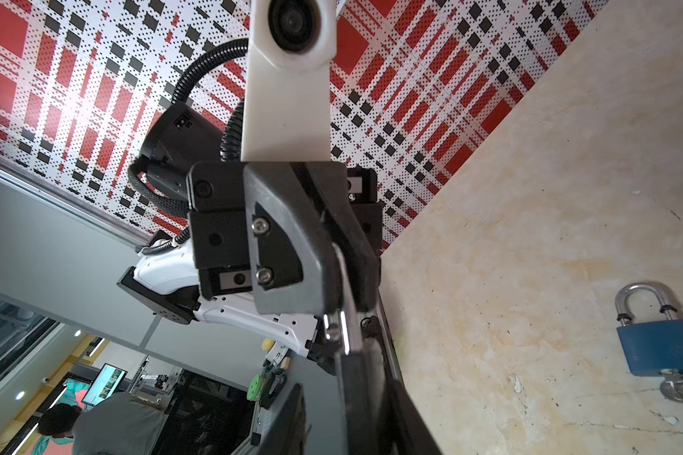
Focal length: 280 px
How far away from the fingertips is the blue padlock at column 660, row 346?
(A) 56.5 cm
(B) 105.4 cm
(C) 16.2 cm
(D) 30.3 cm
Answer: D
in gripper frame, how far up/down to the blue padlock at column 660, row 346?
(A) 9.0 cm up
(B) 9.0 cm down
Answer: B
